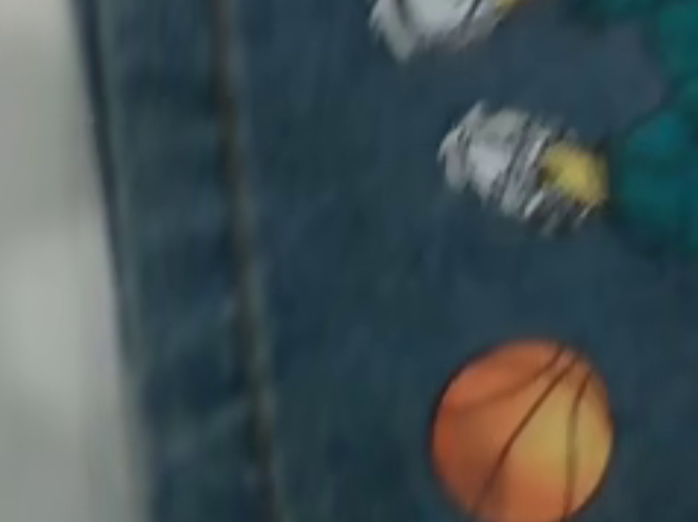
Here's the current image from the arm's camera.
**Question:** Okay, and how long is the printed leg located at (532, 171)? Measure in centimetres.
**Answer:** About 2.4 centimetres.

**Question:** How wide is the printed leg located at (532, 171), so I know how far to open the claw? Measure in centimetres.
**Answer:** About 1.4 centimetres.

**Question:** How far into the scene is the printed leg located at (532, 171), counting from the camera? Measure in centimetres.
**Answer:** About 25.4 centimetres.

